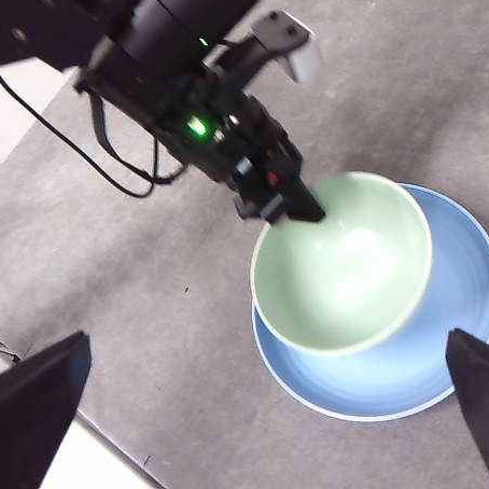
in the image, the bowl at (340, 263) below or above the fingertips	above
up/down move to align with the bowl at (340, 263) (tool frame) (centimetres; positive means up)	-10
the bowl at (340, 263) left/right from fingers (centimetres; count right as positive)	6
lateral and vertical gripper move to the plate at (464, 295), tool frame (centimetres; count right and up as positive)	15, -11
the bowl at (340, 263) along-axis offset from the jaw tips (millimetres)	253
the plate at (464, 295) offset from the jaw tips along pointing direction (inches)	9
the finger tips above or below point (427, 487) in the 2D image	above
